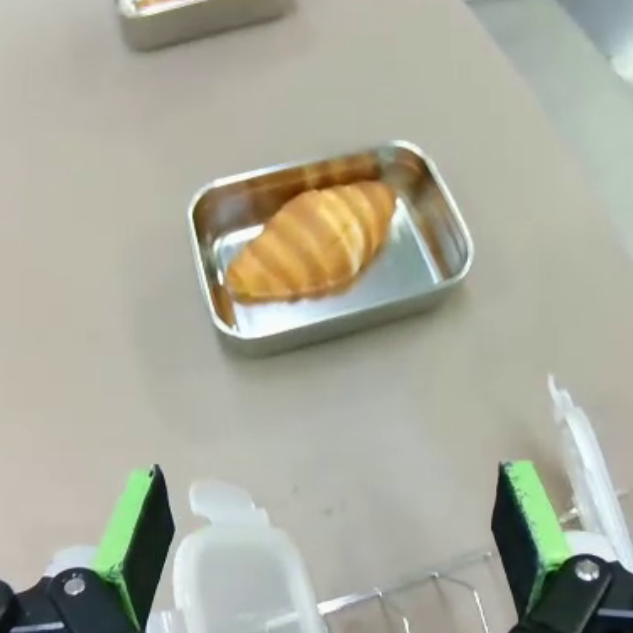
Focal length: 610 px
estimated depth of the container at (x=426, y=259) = 46 cm
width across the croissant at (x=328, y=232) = 7 cm
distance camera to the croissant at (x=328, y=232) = 43 cm
